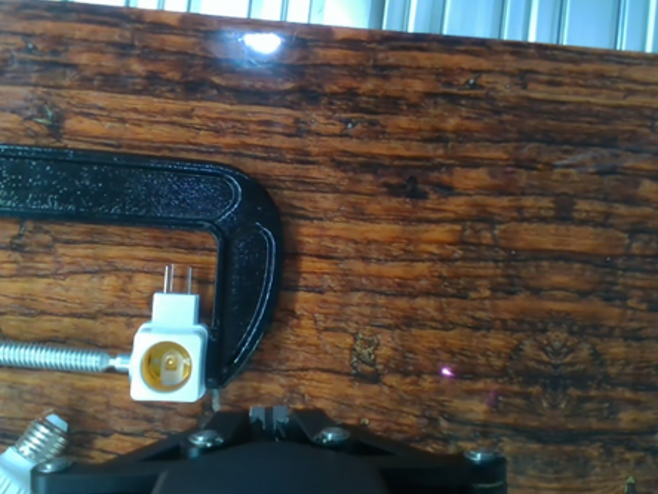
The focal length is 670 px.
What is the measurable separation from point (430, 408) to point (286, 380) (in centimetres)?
9.4

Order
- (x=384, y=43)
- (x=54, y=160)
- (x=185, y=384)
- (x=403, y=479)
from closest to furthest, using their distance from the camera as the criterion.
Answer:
1. (x=403, y=479)
2. (x=185, y=384)
3. (x=54, y=160)
4. (x=384, y=43)

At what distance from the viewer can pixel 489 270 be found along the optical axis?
1.454 feet

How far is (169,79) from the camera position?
1.390 feet

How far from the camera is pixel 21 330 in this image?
410mm

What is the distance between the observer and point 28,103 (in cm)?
41.4

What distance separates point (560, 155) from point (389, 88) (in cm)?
12.1

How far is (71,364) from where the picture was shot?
1.293 ft

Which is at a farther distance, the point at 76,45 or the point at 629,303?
the point at 629,303

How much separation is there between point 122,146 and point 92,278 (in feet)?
0.282

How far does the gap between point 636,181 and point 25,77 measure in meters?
0.401

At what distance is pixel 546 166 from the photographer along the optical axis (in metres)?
0.449

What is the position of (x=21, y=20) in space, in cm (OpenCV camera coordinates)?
(-19.6, -14.5, 41.5)

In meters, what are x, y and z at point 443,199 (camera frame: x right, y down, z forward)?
(0.074, -0.031, 0.441)

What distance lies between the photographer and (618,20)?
1.502 feet

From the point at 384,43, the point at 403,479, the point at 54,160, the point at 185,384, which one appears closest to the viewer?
the point at 403,479

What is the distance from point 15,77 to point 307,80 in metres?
0.186

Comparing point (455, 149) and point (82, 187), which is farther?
point (455, 149)

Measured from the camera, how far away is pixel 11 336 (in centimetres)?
41.0

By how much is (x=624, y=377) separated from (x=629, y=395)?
1.2cm

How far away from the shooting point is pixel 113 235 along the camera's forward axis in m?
0.418

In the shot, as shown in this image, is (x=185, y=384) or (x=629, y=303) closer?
(x=185, y=384)

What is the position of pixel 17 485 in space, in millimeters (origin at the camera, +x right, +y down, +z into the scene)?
(-175, 134, 370)
